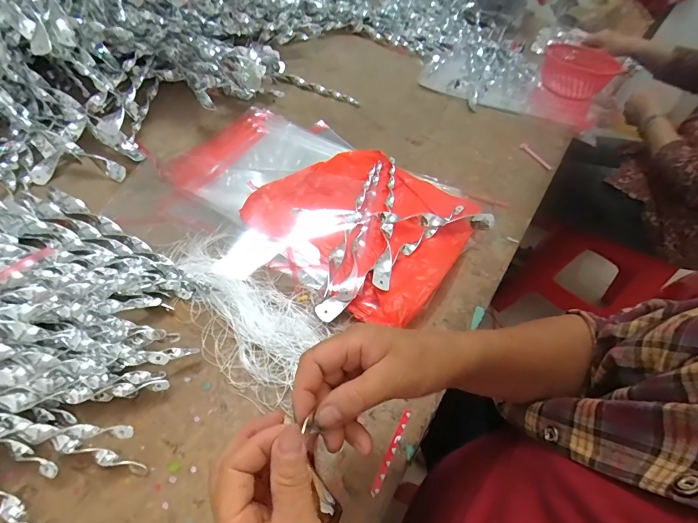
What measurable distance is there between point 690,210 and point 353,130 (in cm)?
75.7

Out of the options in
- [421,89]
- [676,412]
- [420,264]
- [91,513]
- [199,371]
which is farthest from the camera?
[421,89]

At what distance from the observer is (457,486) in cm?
35.9

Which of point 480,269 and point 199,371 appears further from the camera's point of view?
point 480,269

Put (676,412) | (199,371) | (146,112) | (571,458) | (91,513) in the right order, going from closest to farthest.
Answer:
1. (676,412)
2. (571,458)
3. (91,513)
4. (199,371)
5. (146,112)

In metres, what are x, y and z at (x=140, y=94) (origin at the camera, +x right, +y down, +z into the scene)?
(-0.372, -0.297, 0.648)

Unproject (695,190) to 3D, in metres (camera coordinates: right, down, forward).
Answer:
(0.719, -0.148, 0.756)

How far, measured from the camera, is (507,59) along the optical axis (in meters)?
1.010

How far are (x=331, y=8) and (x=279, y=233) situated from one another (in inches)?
36.64

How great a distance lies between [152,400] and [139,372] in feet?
0.104

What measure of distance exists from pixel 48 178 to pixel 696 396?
2.427 ft

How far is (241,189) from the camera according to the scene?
0.558 metres

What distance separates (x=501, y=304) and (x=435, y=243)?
36.98 inches

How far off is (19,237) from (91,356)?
0.228 m

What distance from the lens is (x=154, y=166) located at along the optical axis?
0.583 metres

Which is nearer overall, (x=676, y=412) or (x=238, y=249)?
(x=676, y=412)

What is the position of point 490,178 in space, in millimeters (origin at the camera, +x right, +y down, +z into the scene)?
(259, -151, 664)

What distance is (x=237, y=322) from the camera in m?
0.413

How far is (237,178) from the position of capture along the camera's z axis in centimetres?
57.0

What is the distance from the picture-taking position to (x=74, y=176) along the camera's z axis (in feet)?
1.808

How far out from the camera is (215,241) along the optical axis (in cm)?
49.1

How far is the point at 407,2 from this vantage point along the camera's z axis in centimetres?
105.4

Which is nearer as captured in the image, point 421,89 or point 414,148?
point 414,148
